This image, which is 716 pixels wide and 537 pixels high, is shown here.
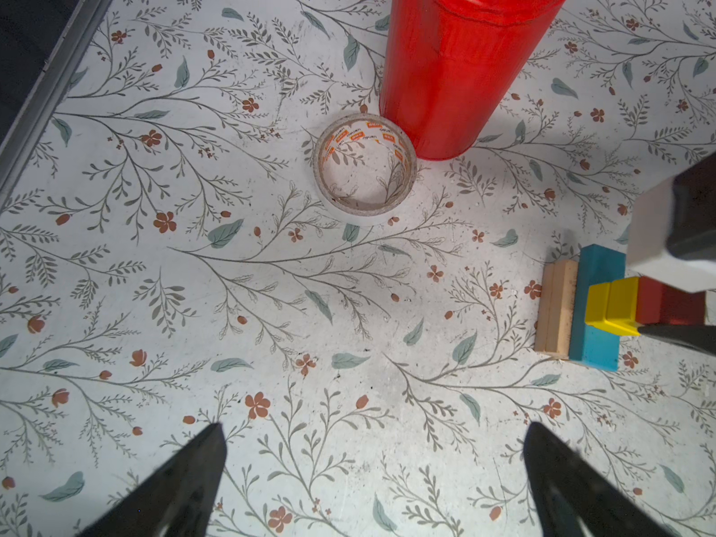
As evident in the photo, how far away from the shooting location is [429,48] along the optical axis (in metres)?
0.190

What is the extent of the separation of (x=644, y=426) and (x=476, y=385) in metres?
0.155

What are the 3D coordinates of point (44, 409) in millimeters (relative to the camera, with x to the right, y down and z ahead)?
(-233, 98, 236)

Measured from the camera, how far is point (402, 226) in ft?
0.907

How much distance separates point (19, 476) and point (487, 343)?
1.197 ft

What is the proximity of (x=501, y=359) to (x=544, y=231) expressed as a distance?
12.3 cm

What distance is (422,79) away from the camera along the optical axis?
0.213m

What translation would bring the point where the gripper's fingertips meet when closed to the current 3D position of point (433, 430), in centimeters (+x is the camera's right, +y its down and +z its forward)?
(5.8, 7.3, 15.0)

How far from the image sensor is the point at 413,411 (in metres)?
0.247

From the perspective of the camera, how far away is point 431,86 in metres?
0.213

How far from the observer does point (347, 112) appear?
297mm

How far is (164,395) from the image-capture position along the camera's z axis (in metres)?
0.242

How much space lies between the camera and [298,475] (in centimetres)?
23.5

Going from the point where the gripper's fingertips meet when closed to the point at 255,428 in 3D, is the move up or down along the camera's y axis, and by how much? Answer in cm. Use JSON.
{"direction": "down", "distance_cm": 6.6}

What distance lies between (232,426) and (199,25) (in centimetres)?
35.0

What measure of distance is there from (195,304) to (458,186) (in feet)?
0.834

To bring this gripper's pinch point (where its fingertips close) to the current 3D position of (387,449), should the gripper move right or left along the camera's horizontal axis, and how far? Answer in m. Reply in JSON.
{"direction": "right", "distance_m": 0.020}

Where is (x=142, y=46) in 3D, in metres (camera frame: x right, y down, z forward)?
(-0.205, -0.198, 0.299)

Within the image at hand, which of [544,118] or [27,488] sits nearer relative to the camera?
[27,488]

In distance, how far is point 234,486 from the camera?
232mm

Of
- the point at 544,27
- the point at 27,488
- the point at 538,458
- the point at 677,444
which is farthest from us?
the point at 677,444

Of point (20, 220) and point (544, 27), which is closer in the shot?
point (544, 27)

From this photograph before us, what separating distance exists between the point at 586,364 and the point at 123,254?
1.243 ft

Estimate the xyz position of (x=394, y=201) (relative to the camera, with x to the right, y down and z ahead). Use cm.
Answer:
(3.2, -5.4, 25.6)

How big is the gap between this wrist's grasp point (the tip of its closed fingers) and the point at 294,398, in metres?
0.167

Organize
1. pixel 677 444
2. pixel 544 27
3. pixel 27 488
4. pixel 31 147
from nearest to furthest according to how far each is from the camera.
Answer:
pixel 544 27
pixel 27 488
pixel 677 444
pixel 31 147
